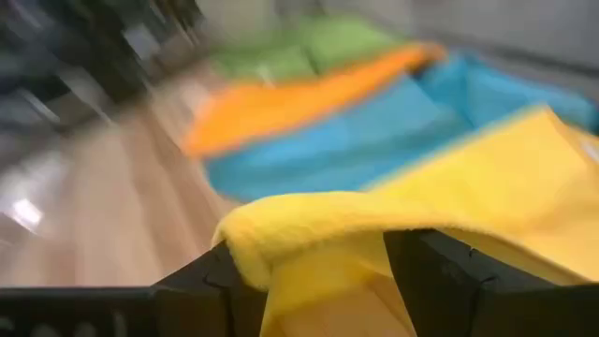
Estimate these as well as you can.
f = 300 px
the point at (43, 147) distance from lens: 56.9 cm
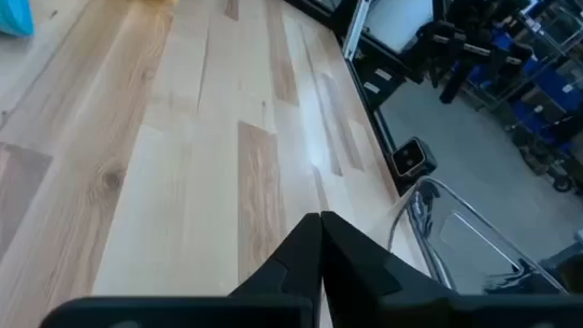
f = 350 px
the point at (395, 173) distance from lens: 47.5 cm
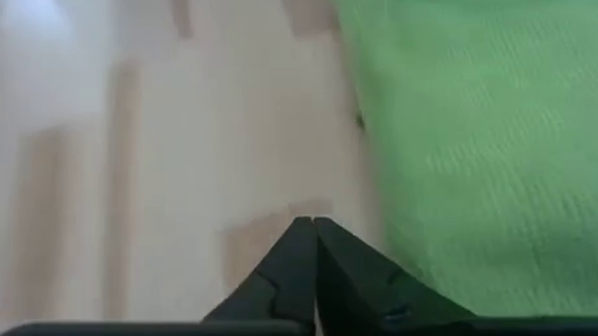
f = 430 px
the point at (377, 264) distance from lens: 7.8 cm
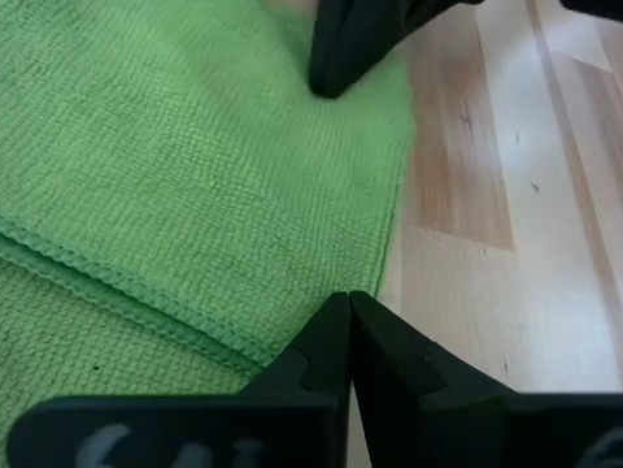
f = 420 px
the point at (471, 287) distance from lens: 12.6 cm
